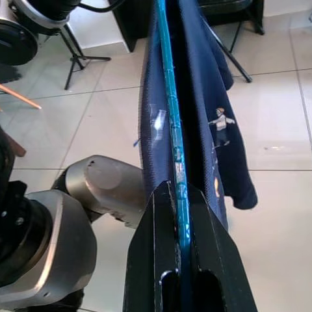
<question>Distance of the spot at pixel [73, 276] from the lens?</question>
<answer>Approximately 26.8 cm.</answer>
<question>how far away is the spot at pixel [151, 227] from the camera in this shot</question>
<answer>Around 7.3 cm.</answer>
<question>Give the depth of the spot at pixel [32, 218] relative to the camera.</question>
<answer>Close to 23.9 cm.</answer>
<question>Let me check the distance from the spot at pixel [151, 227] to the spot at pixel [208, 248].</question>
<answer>Estimated: 1.6 cm.</answer>
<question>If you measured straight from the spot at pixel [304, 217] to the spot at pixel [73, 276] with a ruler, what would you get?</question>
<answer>roughly 81.9 cm</answer>
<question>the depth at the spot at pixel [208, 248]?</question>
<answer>Approximately 6.8 cm.</answer>
